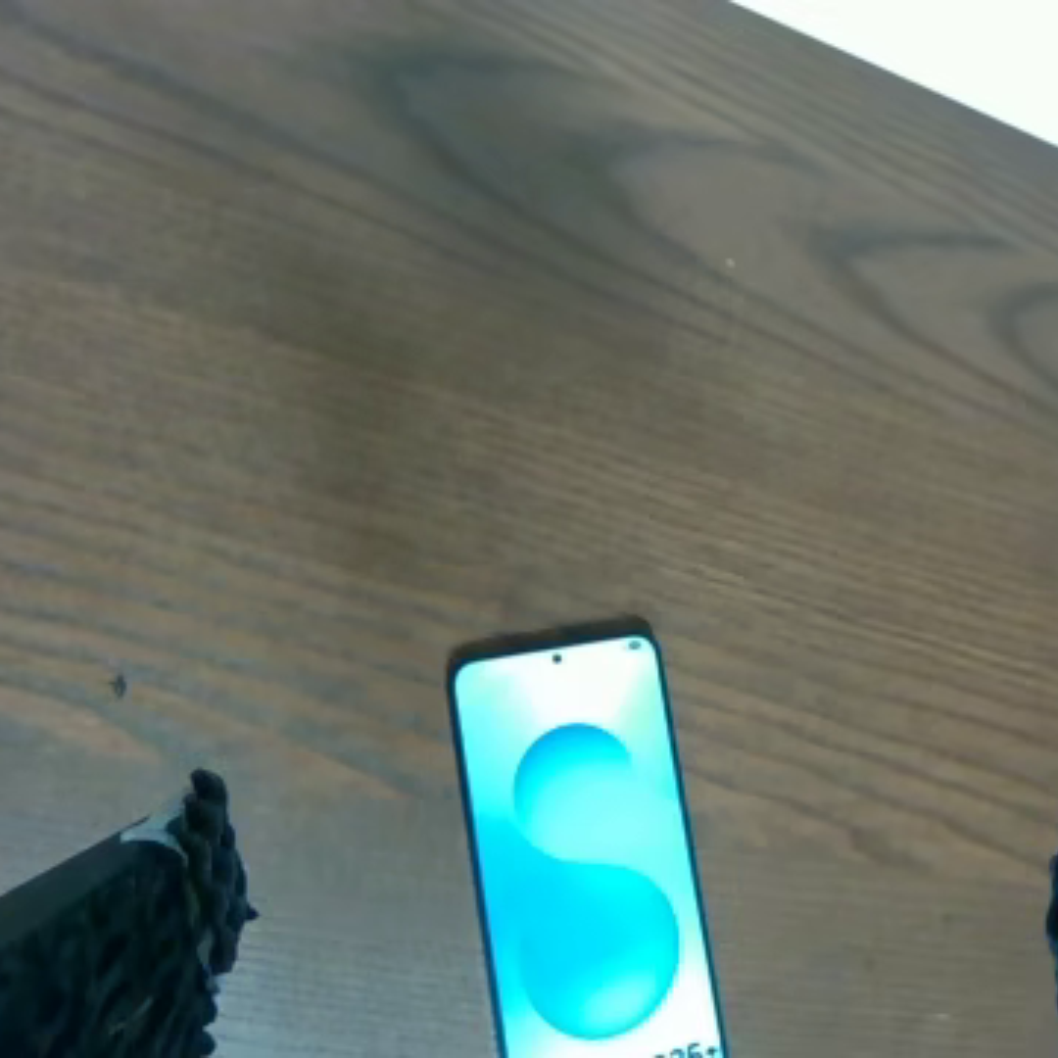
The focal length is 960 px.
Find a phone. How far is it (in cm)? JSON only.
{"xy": [595, 924], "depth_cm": 31.3}
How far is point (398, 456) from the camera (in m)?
0.329
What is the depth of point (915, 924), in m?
0.366
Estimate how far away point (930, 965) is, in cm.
36.5
